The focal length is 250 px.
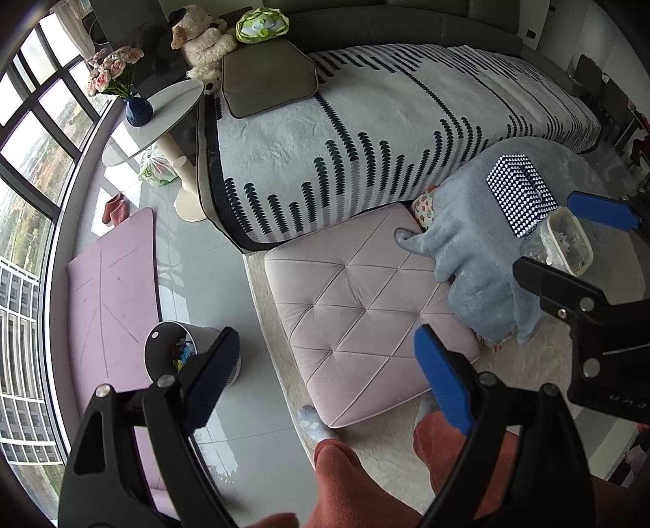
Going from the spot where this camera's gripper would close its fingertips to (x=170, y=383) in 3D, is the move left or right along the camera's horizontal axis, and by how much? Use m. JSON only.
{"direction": "left", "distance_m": 0.056}

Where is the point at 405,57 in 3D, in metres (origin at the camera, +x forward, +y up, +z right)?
(0.789, 0.919, 0.350)

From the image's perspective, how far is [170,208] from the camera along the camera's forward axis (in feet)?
3.70

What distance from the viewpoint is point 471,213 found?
52.4 centimetres

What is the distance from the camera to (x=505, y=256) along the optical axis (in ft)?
1.57

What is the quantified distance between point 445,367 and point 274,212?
2.086ft

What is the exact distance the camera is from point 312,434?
70.8 cm

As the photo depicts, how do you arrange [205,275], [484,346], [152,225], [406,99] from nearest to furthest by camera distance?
[406,99] < [484,346] < [205,275] < [152,225]

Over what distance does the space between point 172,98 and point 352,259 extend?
0.93m

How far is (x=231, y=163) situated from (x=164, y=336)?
1.919 ft

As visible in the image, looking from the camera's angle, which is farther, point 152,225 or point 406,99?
point 152,225

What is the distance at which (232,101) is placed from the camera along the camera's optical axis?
0.58m

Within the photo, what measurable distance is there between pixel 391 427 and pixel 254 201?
839 millimetres

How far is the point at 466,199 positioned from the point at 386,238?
349mm

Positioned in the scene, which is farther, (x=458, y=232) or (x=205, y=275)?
(x=205, y=275)

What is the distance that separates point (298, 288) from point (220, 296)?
0.36 meters

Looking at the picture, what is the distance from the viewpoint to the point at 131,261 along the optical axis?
1.02 m

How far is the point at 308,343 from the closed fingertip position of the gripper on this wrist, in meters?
0.66

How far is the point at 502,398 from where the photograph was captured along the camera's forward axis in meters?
0.06

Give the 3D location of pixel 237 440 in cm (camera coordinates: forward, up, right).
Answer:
(72.5, -67.2, -33.9)

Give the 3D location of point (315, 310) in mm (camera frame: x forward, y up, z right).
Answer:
(786, -152, -38)

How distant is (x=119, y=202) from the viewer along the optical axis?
117.4 centimetres

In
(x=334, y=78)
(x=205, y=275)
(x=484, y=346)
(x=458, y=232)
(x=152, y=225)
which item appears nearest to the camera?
(x=458, y=232)

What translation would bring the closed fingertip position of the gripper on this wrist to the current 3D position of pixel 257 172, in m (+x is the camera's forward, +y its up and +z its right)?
(0.461, 0.268, -0.178)

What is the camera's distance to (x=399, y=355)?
706 millimetres

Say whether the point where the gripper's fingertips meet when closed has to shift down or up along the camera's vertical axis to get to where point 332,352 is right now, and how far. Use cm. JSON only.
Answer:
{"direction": "down", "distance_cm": 23.8}
